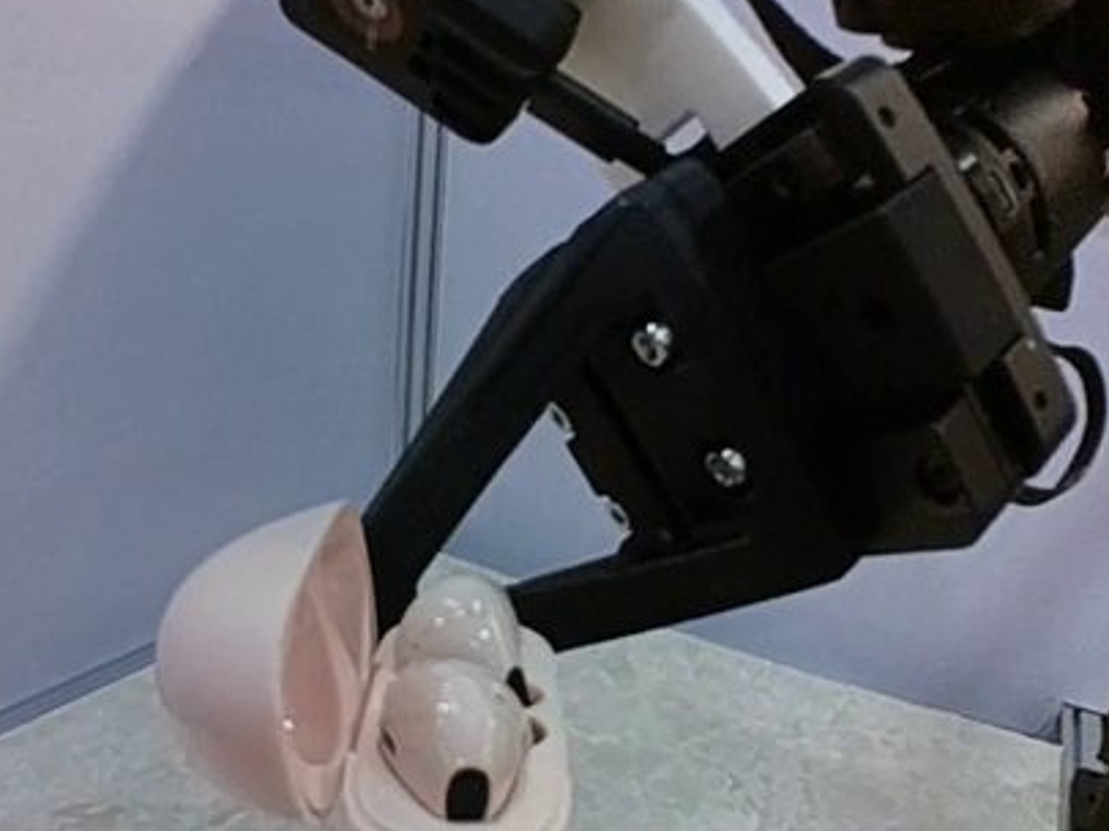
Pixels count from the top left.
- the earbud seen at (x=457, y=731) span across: 1.4 cm
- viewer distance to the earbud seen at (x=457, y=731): 7.7 cm
